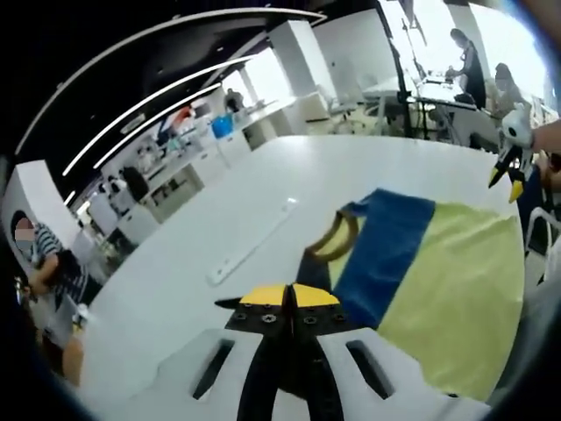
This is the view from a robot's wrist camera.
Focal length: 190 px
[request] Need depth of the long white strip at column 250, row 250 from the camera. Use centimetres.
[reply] 41
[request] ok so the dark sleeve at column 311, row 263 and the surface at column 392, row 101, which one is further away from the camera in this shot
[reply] surface at column 392, row 101
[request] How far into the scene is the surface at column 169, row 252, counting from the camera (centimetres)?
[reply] 54
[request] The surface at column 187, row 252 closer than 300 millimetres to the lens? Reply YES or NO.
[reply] NO.
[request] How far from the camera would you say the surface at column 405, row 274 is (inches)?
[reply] 9
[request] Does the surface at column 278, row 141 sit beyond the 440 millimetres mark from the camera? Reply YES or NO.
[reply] YES.
